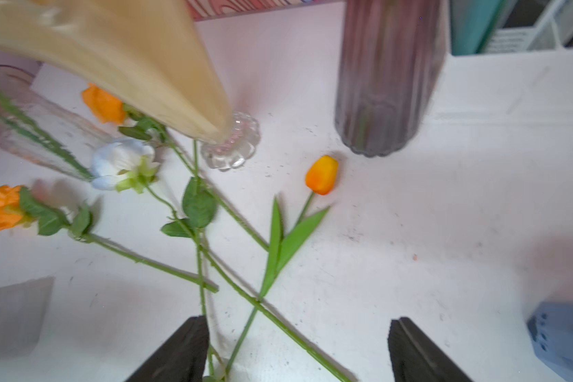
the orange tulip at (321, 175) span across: 3cm
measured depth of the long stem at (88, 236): 35cm
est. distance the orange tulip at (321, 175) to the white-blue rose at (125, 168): 27cm
